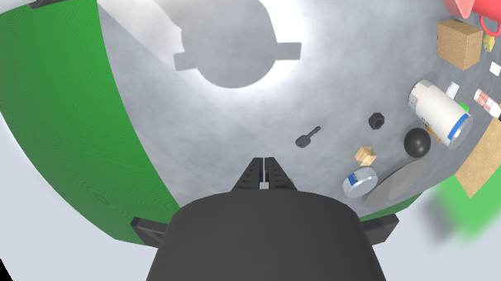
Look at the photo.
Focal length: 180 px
Question: How far forward along the gripper's axis does the can at pixel [440, 113] sit relative to the gripper's fingertips?
[A] 16 centimeters
[B] 7 centimeters
[C] 11 centimeters
[D] 24 centimeters
Answer: [B]

Question: How far forward along the gripper's axis does the ball at pixel [417, 142] sit relative to the gripper's fingertips?
[A] 13 centimeters
[B] 6 centimeters
Answer: [A]

Question: How far forward along the gripper's axis does the can at pixel [360, 182] sit relative to the gripper's fingertips?
[A] 29 centimeters
[B] 5 centimeters
[C] 9 centimeters
[D] 16 centimeters
Answer: [D]

Question: How far forward along the gripper's axis does the box at pixel [451, 45] sit relative to the gripper's fingertips?
[A] 9 centimeters
[B] 18 centimeters
[C] 34 centimeters
[D] 67 centimeters
Answer: [A]

Question: How far forward along the gripper's axis does the spot at [391, 16] sit relative to the gripper's fingertips?
[A] 20 centimeters
[B] 11 centimeters
Answer: [B]

